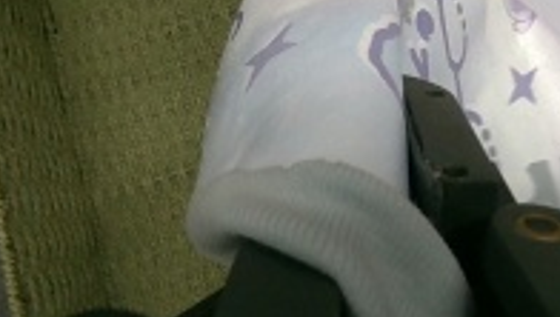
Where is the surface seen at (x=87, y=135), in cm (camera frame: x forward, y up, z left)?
(45.5, 1.7, 13.8)

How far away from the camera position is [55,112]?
436 mm

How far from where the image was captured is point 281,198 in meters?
0.07

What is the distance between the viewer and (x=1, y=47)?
385 millimetres

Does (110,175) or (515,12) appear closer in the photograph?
(515,12)

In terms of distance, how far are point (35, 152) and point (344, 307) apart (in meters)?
0.36

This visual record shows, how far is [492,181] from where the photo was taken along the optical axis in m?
0.08

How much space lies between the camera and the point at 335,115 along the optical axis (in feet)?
0.30

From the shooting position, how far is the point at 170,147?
1.461 ft

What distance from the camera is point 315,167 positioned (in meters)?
0.08

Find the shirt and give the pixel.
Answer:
[381, 181]

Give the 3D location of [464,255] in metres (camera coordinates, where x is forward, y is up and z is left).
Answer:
(0.084, -0.013, -0.025)

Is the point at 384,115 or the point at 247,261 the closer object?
the point at 247,261

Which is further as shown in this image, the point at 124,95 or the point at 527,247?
the point at 124,95

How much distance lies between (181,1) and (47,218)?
175 mm

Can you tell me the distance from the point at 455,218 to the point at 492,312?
0.01 meters

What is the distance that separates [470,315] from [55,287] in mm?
343

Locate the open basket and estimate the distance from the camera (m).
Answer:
(138,38), 0.450 m

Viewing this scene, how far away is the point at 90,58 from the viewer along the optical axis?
17.94 inches
